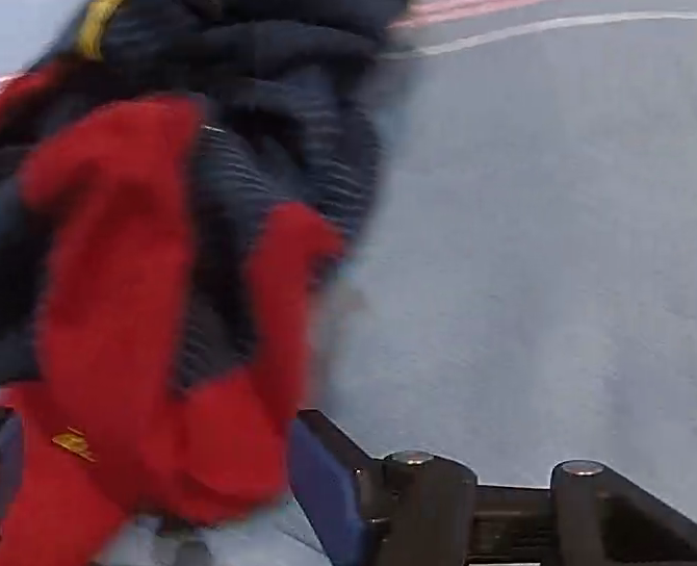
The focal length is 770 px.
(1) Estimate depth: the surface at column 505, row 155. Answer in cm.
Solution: 30.6 cm
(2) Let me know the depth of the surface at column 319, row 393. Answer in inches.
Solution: 9.8 in
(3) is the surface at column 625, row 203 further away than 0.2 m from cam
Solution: yes
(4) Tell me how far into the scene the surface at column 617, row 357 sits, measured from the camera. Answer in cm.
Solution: 23.4 cm
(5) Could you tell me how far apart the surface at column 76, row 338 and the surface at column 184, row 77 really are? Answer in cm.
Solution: 14.1 cm
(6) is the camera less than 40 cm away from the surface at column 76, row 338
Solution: yes
